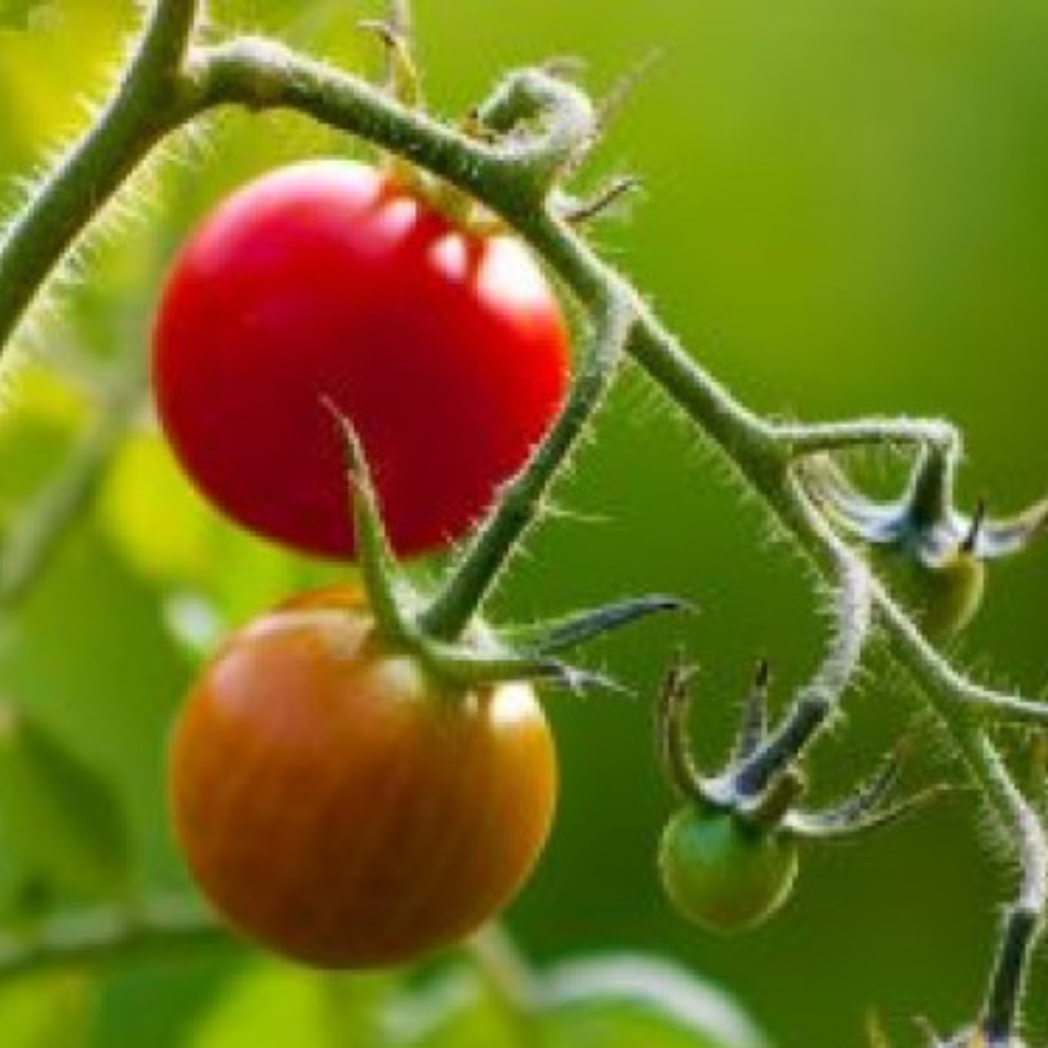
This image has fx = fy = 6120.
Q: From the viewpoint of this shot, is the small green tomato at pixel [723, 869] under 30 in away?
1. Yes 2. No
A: 1.
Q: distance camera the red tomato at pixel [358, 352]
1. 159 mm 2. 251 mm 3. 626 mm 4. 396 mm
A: 4.
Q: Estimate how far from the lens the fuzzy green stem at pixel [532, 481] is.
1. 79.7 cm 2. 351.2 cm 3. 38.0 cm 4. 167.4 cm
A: 3.
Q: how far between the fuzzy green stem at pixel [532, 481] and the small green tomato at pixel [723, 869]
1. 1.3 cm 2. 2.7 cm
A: 2.
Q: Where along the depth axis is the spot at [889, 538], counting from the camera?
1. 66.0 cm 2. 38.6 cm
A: 2.
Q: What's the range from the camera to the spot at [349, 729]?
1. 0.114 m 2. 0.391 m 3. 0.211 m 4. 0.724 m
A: 2.
